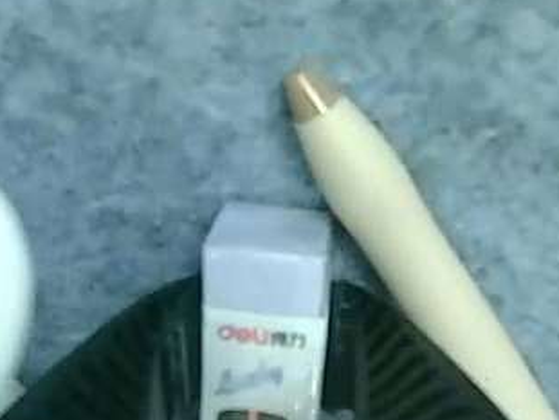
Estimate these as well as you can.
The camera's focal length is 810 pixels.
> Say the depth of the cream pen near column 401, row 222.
It's about 10.5 centimetres away.
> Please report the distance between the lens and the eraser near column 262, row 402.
Estimated at 10.9 centimetres.
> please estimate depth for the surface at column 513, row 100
It's 10.5 centimetres away.
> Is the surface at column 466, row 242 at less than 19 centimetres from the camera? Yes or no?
yes
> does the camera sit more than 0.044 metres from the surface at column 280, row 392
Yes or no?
yes
